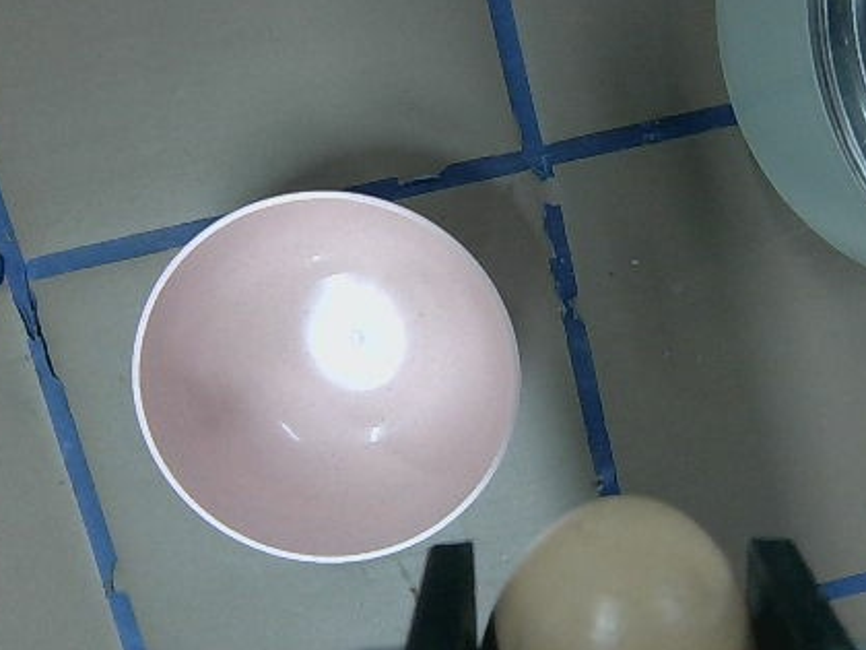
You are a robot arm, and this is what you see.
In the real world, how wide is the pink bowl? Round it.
6 in
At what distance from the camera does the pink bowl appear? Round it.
17 in
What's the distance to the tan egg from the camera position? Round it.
5 in
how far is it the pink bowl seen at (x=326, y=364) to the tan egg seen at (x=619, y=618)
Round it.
12 in
